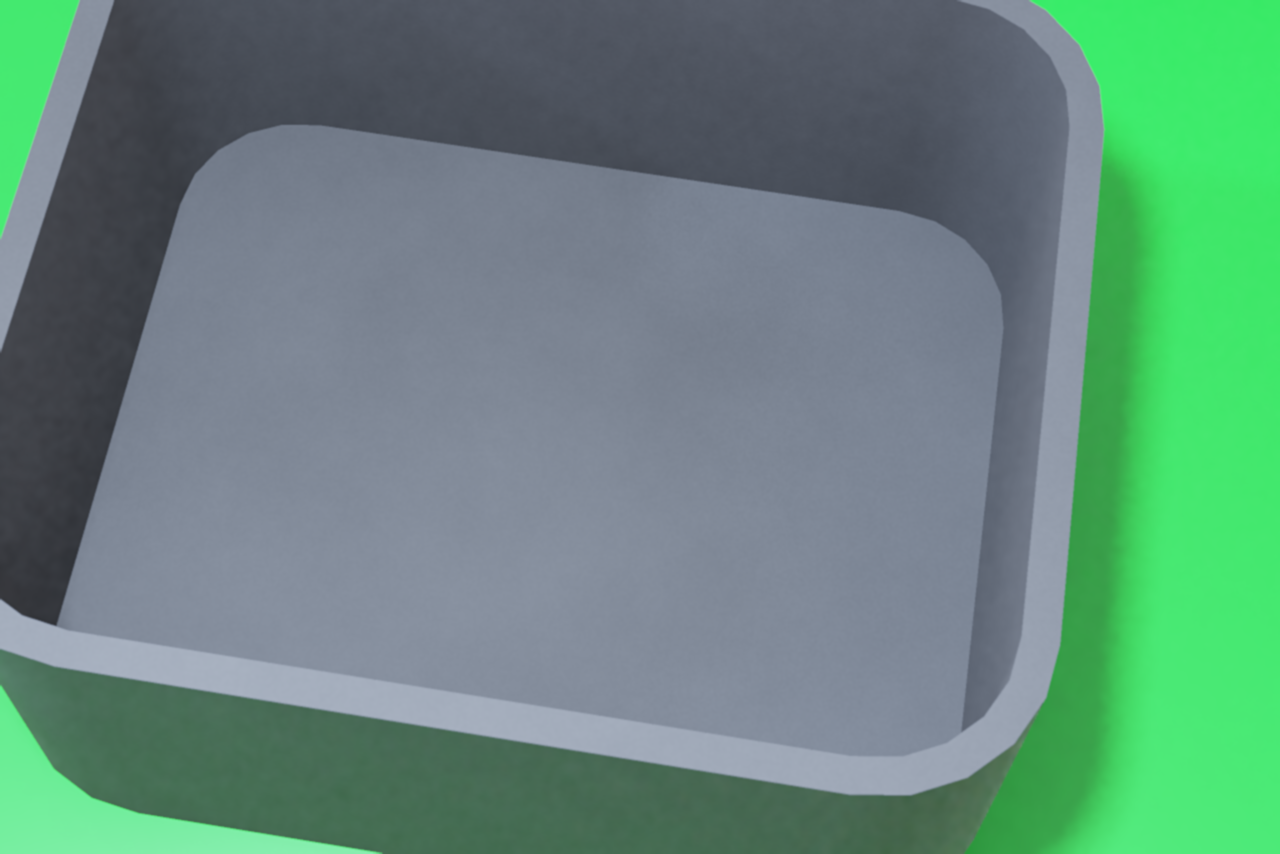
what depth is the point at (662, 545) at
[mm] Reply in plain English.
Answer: 450 millimetres, roughly.
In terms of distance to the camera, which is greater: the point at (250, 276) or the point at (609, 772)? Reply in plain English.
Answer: The point at (250, 276) sits farther back.
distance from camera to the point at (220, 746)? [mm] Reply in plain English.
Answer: Its depth is about 383 millimetres.
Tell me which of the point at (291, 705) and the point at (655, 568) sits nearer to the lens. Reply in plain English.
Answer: The closer one is the point at (291, 705).
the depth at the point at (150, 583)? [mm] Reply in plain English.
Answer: Somewhere near 444 millimetres.
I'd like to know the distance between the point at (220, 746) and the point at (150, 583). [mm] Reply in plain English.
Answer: Roughly 70 millimetres in a straight line.
